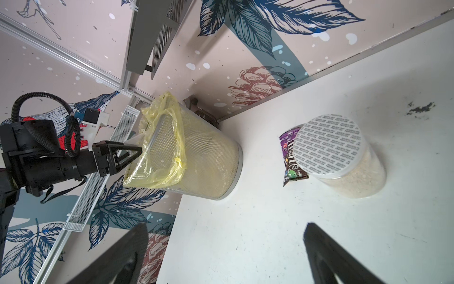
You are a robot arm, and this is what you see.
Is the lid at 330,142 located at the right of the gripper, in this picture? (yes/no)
yes
